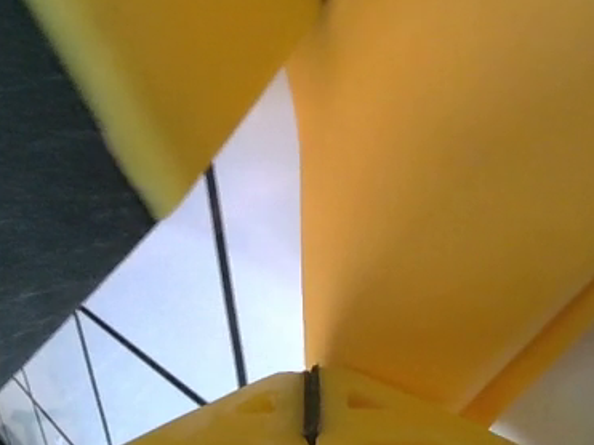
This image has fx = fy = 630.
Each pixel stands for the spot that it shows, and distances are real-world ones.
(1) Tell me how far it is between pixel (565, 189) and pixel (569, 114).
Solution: 9 mm
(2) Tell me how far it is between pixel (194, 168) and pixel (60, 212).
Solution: 15 mm
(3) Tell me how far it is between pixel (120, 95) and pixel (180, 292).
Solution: 98 mm
